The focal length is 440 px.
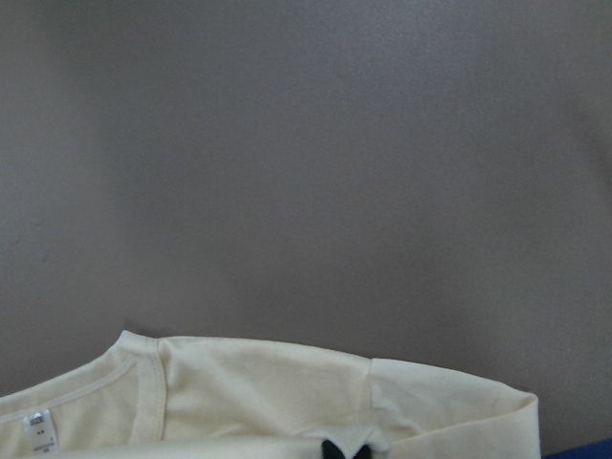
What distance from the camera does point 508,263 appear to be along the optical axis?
0.20m

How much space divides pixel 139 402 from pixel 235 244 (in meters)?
0.10

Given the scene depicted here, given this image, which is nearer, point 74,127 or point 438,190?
point 438,190

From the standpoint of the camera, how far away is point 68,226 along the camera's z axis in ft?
0.83

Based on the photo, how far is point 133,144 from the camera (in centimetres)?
24.0

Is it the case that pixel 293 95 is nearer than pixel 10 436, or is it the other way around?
pixel 293 95

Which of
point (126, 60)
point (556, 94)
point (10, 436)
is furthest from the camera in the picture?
point (10, 436)

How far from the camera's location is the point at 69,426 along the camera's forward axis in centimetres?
25.5

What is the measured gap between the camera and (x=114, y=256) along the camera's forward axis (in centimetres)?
24.6

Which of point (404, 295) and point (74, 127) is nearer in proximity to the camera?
point (404, 295)

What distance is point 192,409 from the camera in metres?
0.23

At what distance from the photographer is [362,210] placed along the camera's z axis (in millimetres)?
214

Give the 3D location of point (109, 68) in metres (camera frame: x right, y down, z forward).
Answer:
(-0.108, -0.088, 0.242)

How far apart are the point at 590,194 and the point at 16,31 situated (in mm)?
314

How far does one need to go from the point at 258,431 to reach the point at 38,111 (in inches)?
8.49

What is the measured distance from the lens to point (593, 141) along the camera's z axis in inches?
7.54

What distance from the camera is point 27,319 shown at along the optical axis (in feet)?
0.86

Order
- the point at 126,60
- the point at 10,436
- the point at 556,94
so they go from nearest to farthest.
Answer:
1. the point at 556,94
2. the point at 126,60
3. the point at 10,436

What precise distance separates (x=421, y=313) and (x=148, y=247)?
0.15 meters

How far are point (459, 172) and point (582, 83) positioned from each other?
6.3cm

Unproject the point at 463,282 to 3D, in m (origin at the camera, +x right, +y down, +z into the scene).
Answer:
(0.073, 0.025, 0.206)

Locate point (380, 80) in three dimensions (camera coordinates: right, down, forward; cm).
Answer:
(3.5, -7.0, 21.0)

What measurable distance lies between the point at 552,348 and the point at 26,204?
0.29 metres
